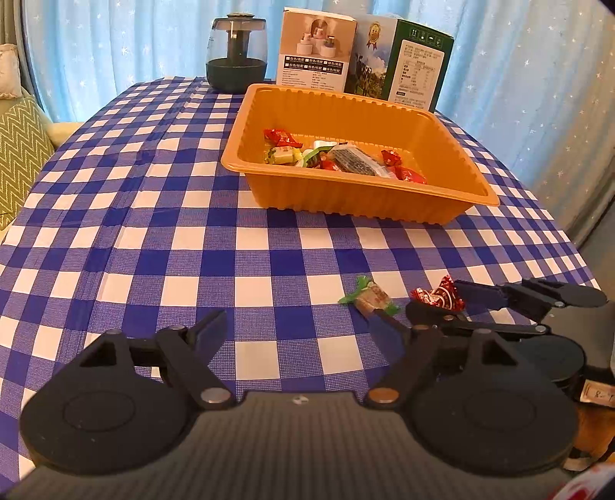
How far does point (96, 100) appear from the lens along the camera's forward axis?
32.06 inches

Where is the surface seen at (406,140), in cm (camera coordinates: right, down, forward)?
(16.0, -15.4, 39.0)

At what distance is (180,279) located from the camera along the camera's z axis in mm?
208

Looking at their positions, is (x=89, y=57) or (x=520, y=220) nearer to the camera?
(x=520, y=220)

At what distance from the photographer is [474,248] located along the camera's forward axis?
28.0cm

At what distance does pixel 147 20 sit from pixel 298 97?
745 mm

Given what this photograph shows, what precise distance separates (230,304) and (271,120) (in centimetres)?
26.9

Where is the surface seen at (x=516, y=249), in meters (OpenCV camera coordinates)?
(0.278, 0.007, 0.290)

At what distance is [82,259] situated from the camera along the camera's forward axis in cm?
20.0

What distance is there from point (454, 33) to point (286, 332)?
0.840 m

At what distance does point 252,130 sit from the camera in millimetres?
286

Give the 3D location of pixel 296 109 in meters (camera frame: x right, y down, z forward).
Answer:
(-0.004, -0.182, 0.361)

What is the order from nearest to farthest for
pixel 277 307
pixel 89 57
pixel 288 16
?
pixel 277 307 → pixel 288 16 → pixel 89 57

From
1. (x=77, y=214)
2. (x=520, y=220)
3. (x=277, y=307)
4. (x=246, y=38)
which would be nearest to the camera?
(x=277, y=307)

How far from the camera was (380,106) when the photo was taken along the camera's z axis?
0.360 metres

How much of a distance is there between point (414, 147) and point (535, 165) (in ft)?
2.838

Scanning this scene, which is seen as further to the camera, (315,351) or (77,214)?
(77,214)

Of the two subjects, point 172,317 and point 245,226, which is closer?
point 172,317

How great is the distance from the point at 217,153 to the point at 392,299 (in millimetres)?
260

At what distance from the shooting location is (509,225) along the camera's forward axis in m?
0.322

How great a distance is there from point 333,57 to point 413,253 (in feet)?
1.323

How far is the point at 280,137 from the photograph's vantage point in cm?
33.7

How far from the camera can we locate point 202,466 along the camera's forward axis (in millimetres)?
38
